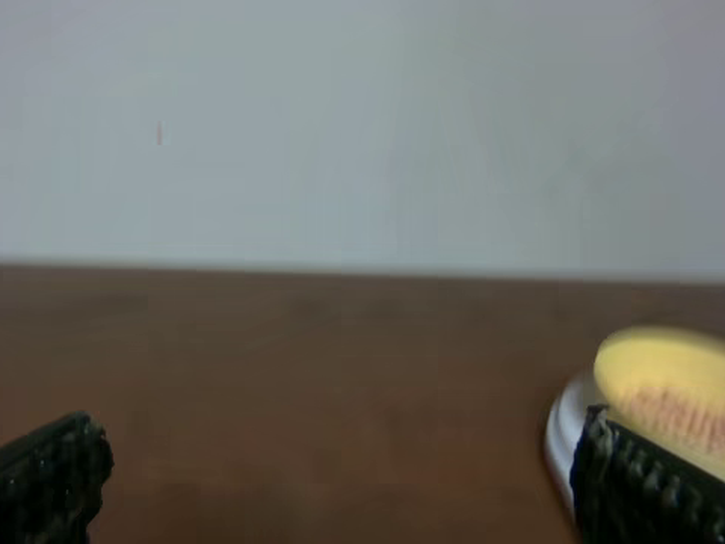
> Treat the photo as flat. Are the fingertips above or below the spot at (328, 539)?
The fingertips appear above the spot at (328, 539) in the photo.
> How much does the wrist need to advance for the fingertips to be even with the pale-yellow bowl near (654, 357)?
0.218m ahead.
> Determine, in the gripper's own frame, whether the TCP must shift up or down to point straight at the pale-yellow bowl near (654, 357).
It's down in the gripper's frame.
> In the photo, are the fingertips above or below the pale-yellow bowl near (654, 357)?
The fingertips appear below the pale-yellow bowl near (654, 357) in the photo.
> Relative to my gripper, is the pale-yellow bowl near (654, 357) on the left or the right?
Right, no doubt.
